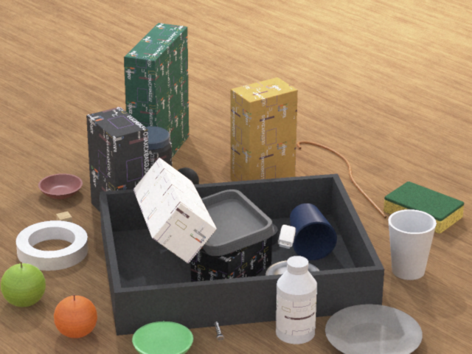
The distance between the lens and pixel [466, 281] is 6.7 ft.
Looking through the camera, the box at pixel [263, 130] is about 7.3 ft away.
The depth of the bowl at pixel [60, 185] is 7.5 ft.
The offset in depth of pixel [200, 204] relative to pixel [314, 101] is -2.0 ft.
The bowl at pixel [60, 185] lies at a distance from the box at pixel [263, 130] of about 1.2 ft.
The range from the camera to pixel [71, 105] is 8.5 ft.
